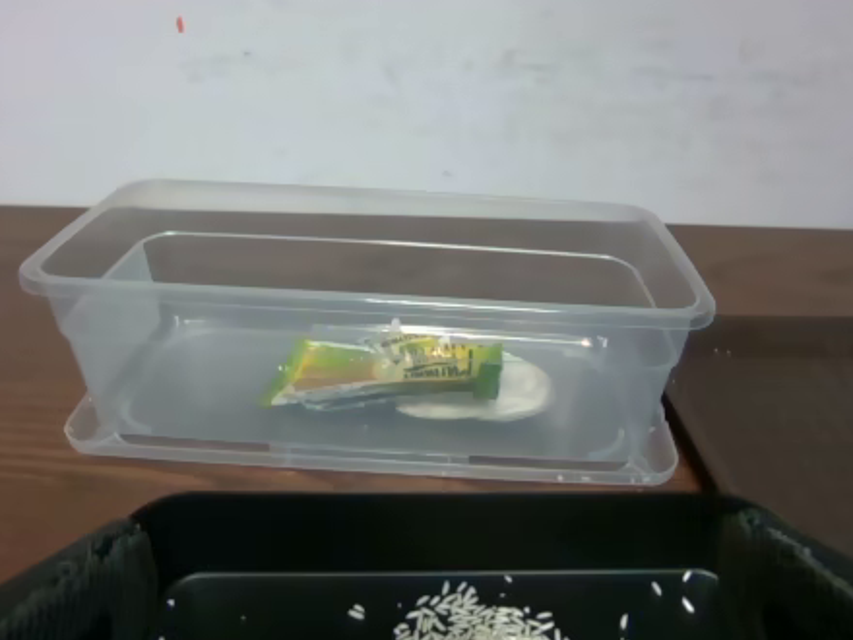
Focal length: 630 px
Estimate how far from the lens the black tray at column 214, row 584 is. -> 0.266 meters
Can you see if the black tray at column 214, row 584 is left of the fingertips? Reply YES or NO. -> YES
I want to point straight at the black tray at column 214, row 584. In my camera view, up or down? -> down
